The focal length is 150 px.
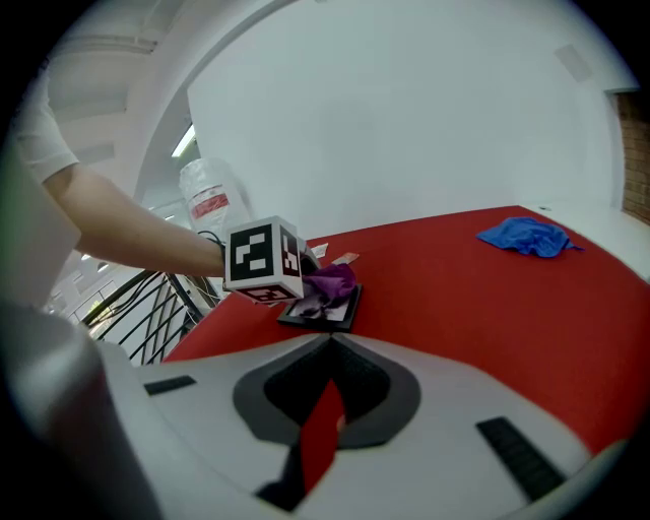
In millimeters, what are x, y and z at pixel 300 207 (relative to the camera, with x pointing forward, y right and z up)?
(729, -138, 250)

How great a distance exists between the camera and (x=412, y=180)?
534 mm

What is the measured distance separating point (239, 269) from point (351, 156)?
627 millimetres

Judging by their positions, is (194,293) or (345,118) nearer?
(345,118)

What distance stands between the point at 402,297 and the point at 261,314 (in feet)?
1.048

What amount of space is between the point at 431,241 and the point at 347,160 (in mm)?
449

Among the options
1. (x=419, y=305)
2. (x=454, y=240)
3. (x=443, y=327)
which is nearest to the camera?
(x=443, y=327)

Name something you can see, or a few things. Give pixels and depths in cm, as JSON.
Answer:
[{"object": "cloth", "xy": [331, 280], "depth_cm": 27.1}]

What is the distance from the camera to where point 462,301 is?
0.206m

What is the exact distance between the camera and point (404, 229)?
543mm

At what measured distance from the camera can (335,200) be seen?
0.666m

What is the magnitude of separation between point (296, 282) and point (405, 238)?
1.430 feet

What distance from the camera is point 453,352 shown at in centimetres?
14.7

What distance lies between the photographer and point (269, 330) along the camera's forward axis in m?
0.289

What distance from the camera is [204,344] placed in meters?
0.287

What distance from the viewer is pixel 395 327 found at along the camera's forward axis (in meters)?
0.217

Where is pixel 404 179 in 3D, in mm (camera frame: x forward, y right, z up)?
(542, 308, 319)
